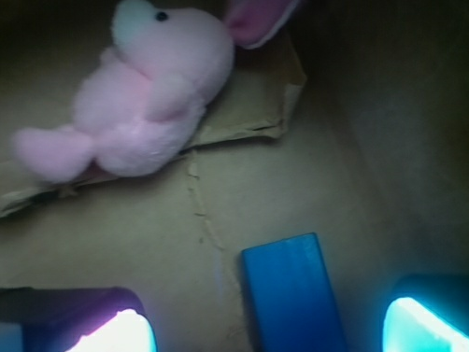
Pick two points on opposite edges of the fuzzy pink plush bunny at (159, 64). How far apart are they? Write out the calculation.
True span ~ 4.0 cm
Opposite edges: (112, 25), (207, 103)
Span in pixels = sqrt((207 - 112)**2 + (103 - 25)**2) = 123 px
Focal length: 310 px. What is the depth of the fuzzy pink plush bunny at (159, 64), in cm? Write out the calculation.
Depth = focal length * true span / span in pixels = 310 * 4.0 / 123 = 10.1 cm
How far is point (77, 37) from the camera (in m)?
0.131
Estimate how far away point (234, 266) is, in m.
0.135
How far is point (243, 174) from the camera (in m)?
0.136
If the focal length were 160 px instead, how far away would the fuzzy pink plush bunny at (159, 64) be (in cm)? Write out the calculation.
Depth = focal length * true span / span in pixels = 160 * 4.0 / 123 = 5.2 cm
